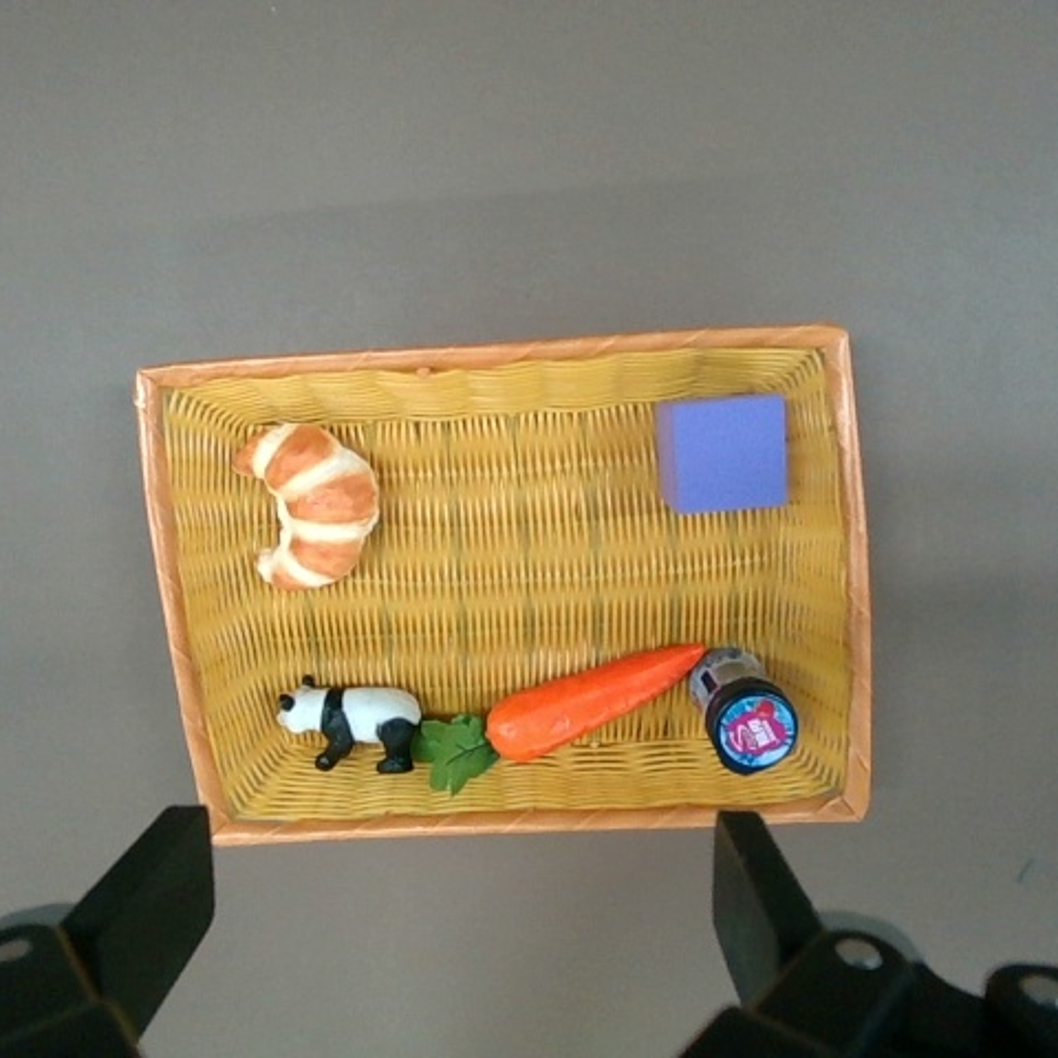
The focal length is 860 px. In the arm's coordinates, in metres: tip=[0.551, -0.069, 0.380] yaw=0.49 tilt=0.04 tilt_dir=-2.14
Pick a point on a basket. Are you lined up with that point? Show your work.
Basket: pixel (525, 560)
Going straight down, the gripper lands at: (519, 573)
Gap right in the image ≈ 0.004 m
Gap up in the image ≈ 0.007 m
Image right, in the arm's axes = (cos(yaw), sin(yaw)) = (cos(0.49), sin(0.49)) = (0.882, 0.471)
Image up, in the arm's axes = (-sin(yaw), cos(yaw)) = (-0.471, 0.882)
Move = gap right · image right + gap up · image up = 0.004 · (0.882, 0.471) + 0.007 · (-0.471, 0.882) = (0.000, 0.008) m
New position = tip + move = (0.551, -0.069) + (0.000, 0.008) = (0.551, -0.061) m
Distance to move = √(0.000² + 0.008²) = 0.008 m
Lined up (within 0.02 m)? 0.008 < 0.02, so yes
